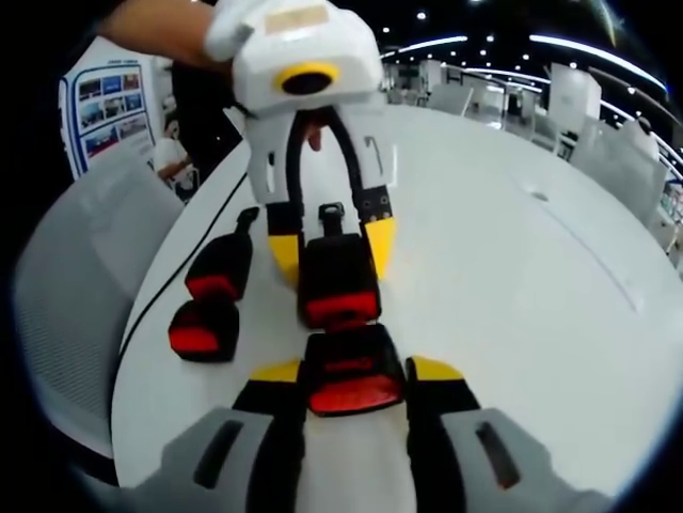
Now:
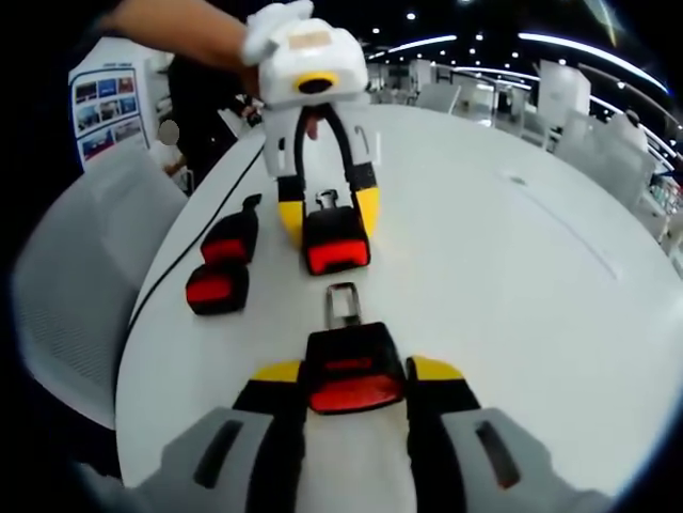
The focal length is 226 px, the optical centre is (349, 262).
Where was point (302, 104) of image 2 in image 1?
[296, 108]
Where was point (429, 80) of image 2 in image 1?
[439, 81]
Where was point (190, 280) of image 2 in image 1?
[173, 322]
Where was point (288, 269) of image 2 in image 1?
[284, 310]
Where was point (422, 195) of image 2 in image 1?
[440, 215]
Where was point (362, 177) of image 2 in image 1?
[373, 205]
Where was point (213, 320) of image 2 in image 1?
[201, 367]
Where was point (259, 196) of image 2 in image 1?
[257, 210]
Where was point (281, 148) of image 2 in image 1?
[271, 164]
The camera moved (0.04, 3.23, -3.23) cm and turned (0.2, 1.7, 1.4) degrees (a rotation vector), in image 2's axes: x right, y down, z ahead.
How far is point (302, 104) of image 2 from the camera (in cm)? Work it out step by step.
Same point in image 1: (296, 108)
Lens distortion: too large to triangulate
Depth by eye ≈ 13.6 cm
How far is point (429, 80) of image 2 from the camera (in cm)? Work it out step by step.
Same point in image 1: (439, 81)
Lens distortion: too large to triangulate
Depth by eye ≈ 421.9 cm
